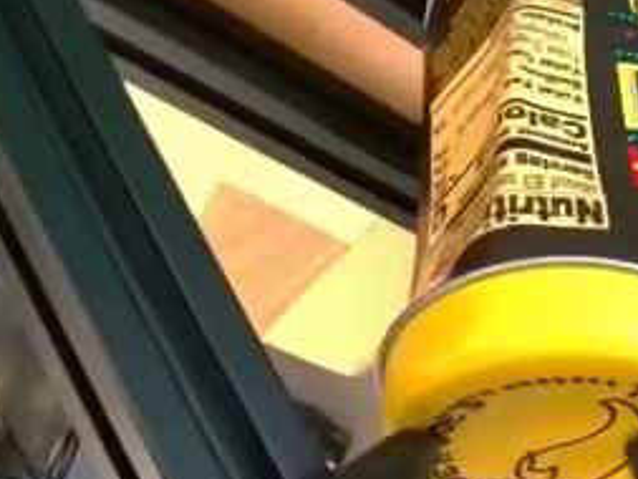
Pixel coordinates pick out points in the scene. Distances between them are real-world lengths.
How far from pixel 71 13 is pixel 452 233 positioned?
5.7cm

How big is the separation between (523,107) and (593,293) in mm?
35

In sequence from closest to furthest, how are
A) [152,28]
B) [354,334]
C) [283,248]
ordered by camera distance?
[152,28]
[283,248]
[354,334]

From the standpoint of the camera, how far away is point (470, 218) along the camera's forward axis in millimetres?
108

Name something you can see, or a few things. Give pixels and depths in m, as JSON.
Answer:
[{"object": "yellow lid", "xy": [566, 444], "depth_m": 0.099}, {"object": "yellow-lidded spice jar", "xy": [558, 207], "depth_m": 0.102}]

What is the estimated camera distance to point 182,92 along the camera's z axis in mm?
213

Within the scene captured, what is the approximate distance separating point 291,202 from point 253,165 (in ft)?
0.061

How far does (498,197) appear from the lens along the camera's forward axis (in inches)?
4.21

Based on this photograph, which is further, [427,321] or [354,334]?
[354,334]

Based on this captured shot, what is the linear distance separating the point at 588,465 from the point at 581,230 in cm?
3.1

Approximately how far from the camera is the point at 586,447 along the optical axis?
0.323 feet

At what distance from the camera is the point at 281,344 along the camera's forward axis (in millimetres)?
340

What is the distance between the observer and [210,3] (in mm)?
207

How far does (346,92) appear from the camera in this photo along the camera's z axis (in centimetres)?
21.5

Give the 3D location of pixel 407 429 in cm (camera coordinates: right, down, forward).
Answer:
(1.1, 2.4, 10.0)

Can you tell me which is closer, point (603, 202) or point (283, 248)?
point (603, 202)

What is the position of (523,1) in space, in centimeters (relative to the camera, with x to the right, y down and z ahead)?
(3.3, -3.8, 13.2)

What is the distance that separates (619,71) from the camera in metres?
0.120
